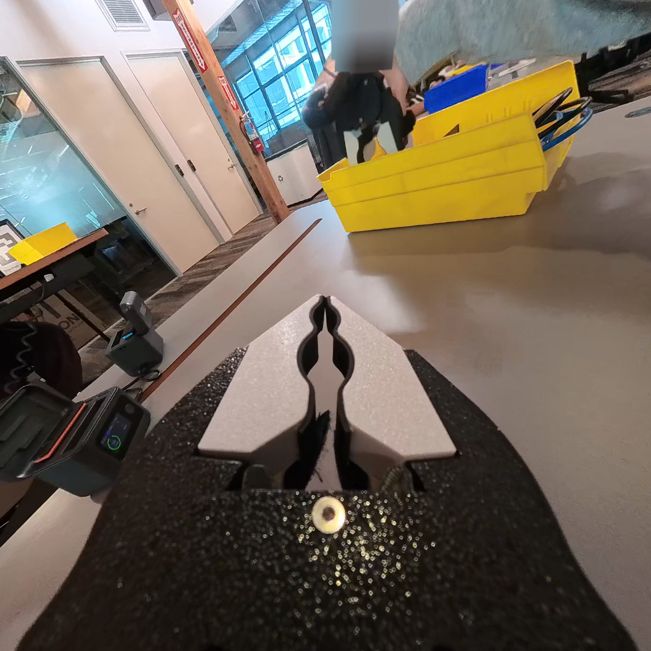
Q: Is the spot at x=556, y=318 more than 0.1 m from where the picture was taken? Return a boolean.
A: True
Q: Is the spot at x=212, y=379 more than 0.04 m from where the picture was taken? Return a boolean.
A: True
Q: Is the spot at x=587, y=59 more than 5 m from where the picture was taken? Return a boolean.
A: False
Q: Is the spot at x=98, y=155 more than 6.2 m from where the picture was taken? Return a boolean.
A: False
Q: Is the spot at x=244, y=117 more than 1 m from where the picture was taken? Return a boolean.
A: True
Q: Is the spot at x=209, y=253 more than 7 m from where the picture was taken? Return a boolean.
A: False
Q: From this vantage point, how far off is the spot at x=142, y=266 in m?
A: Approx. 3.55 m.
